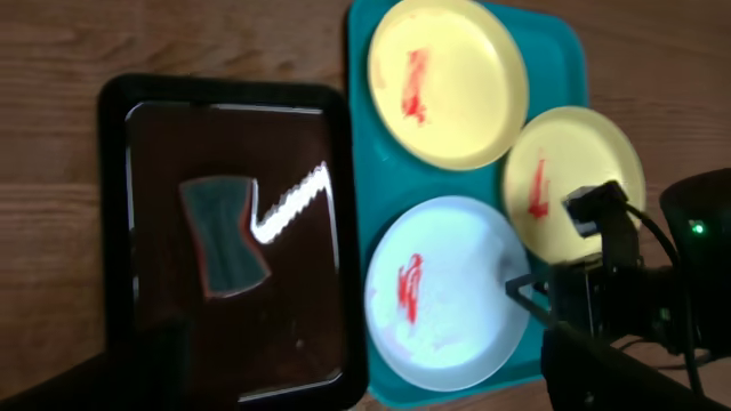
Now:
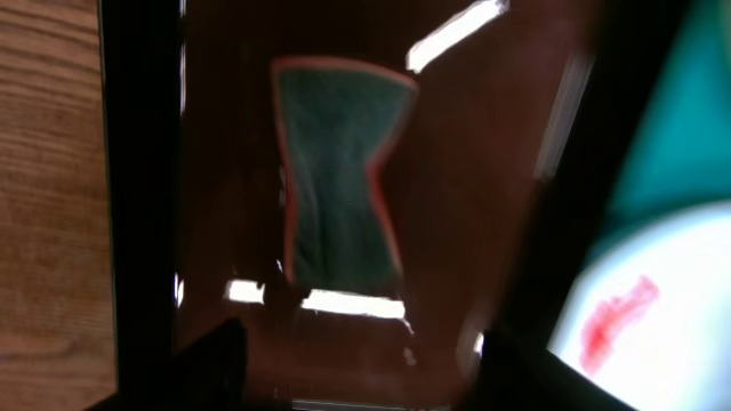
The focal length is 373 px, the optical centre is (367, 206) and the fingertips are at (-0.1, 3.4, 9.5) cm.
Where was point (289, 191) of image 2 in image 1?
[198, 246]
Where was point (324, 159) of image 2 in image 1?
[214, 220]
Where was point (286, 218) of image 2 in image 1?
[199, 262]
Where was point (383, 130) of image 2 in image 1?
[241, 203]
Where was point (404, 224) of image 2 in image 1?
[266, 249]
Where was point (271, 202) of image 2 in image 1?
[189, 256]
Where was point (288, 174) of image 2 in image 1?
[196, 236]
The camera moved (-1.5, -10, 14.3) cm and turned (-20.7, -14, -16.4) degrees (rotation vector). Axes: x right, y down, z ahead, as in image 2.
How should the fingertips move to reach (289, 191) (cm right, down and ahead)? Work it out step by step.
Match in image 1: (198, 246)
Lens distortion: small
Corrected for the turn = (198, 246) rotated by (20.7, 14, 16.4) degrees = (308, 76)
Shift in y = 76 - 191 = -115 px
Pixels from centre = 76 - 206 = -130 px
Depth = (focal length · move down - pixels from centre · move ahead) / shift = (373 · (-10) - (-130) · 14.3) / (-115) = (-3730 - (-1859)) / (-115) = -1871 / (-115) = 16.3 cm
Right of the camera = (x - centre x) · depth / focal length = (289 - 367) · 16.3 / 373 = -3.4 cm
Down from the camera = (y - centre y) · depth / focal length = (191 - 206) · 16.3 / 373 = -0.7 cm
From the fingertips = (right, down, depth) - fingertips = (-3.4, -0.7, 16.3) - (-0.1, 3.4, 9.5) = (-3.3, -4.1, 6.8) cm
If I closed now, would that point be between the fingertips? no
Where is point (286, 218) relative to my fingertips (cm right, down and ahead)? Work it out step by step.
Match in image 1: (199, 262)
Lens distortion: small
Corrected for the turn = (199, 262) rotated by (20.7, 14, 16.4) degrees = (306, 92)
Shift in y = 92 - 218 = -126 px
Pixels from centre = 92 - 206 = -114 px
Depth = (focal length · move down - pixels from centre · move ahead) / shift = (373 · (-10) - (-114) · 14.3) / (-126) = (-3730 - (-1630.2)) / (-126) = -2099.8 / (-126) = 16.7 cm
Right of the camera = (x - centre x) · depth / focal length = (286 - 367) · 16.7 / 373 = -3.6 cm
Down from the camera = (y - centre y) · depth / focal length = (218 - 206) · 16.7 / 373 = 0.5 cm
From the fingertips = (right, down, depth) - fingertips = (-3.6, 0.5, 16.7) - (-0.1, 3.4, 9.5) = (-3.5, -2.9, 7.2) cm
If I closed now, would that point be between the fingertips? no
